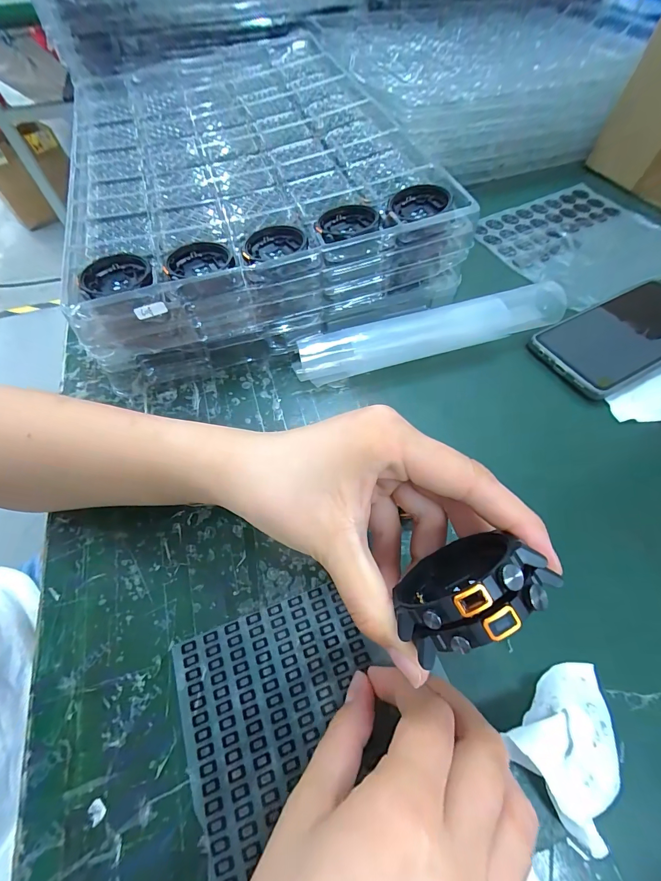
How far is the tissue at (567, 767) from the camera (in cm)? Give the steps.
Endpoints: (542, 675), (603, 859)
Actual size ≈ 9.0 cm
Apparent size = √((603 - 542)² + (859 - 675)²) = 194 px
Focal length ≈ 350 px
Distance from the camera = focal length × actual size / apparent size = 350 × 9.0 / 194 = 16.2 cm
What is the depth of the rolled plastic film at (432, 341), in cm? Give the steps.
Endpoints: (297, 365), (567, 299)
Actual size ≈ 22.9 cm
Apparent size = √((567 - 297)² + (365 - 299)²) = 278 px
Distance from the camera = focal length × actual size / apparent size = 350 × 22.9 / 278 = 28.8 cm
